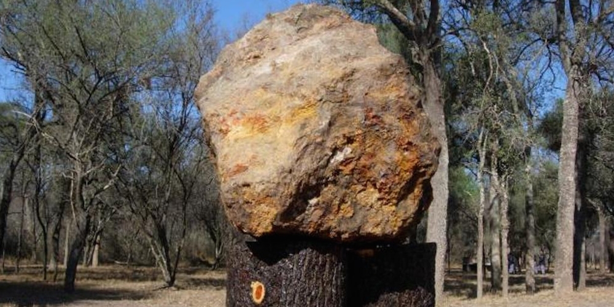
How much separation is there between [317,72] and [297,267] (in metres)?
1.26

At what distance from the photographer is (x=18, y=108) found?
21.8 metres

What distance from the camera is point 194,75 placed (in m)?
20.3

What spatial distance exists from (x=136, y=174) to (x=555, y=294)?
12.6 m

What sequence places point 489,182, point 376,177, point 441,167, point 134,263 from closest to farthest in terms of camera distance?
1. point 376,177
2. point 441,167
3. point 489,182
4. point 134,263

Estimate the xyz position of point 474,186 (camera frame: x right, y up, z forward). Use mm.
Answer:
(7243, -1449, 31234)

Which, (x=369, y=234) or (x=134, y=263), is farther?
(x=134, y=263)

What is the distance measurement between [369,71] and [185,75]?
52.1 ft

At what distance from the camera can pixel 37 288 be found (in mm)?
19766

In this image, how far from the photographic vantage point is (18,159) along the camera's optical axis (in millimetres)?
20328

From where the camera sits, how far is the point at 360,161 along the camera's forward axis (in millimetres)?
4566

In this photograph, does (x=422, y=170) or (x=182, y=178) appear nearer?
(x=422, y=170)

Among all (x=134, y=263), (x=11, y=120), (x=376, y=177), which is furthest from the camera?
(x=134, y=263)

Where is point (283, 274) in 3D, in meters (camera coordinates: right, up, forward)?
(-0.15, -0.75, 4.51)

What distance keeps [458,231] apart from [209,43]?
37.5 metres

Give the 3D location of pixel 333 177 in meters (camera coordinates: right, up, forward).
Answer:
(0.16, -0.15, 4.49)

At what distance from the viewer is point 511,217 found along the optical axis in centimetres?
4431

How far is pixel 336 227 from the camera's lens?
4.50 metres

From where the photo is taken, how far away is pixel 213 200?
3488 centimetres

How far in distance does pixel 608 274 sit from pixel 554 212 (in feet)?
14.2

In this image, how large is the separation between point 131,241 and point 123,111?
17818 mm

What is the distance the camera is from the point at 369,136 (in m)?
4.62

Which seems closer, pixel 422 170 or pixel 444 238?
pixel 422 170
